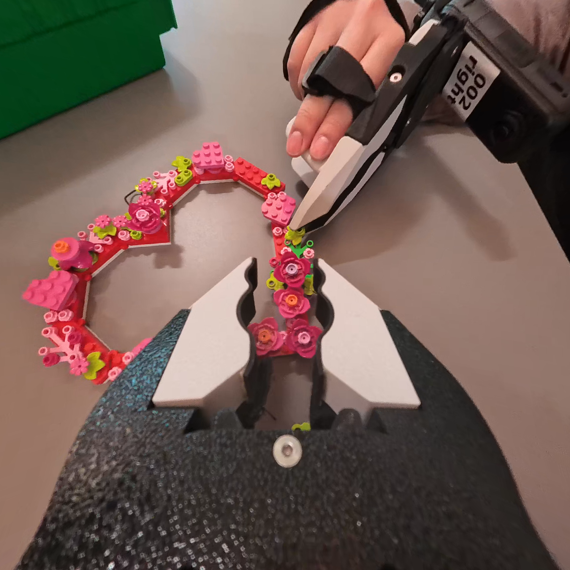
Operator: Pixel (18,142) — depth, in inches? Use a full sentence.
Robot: The distance between the lens and pixel (18,142) is 8 inches.
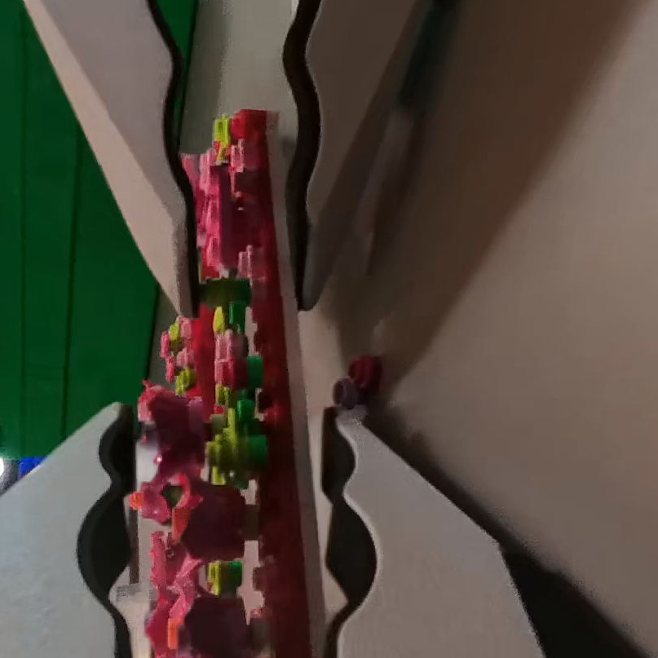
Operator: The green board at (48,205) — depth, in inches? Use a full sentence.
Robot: The distance between the lens and the green board at (48,205) is 14 inches.
